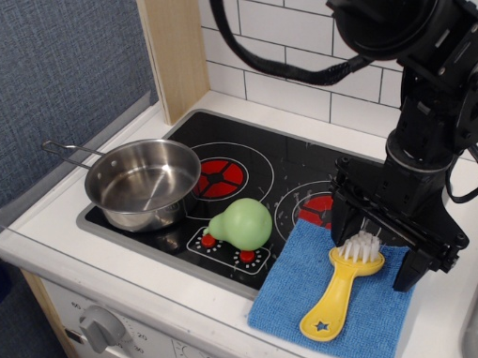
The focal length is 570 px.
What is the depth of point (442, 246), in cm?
36.8
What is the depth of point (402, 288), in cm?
39.5
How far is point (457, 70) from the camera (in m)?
0.271
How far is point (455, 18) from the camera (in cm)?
25.2
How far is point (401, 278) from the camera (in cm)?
39.0
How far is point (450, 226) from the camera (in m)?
0.362
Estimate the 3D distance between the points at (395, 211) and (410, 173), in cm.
3.3
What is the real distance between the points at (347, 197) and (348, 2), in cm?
19.7
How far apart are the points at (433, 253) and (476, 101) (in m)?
0.108
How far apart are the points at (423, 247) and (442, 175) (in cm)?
4.8
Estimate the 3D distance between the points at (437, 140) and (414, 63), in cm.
6.7
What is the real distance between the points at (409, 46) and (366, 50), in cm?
1.9
